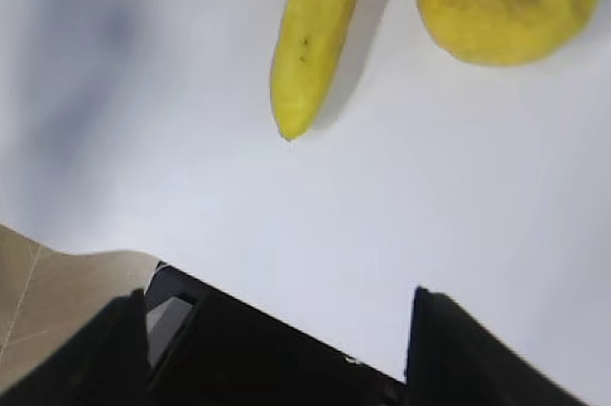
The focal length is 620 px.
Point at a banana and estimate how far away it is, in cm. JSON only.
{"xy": [316, 15], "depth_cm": 28.4}
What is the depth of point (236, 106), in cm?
33.5
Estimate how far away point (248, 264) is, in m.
0.345
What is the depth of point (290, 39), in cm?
28.9
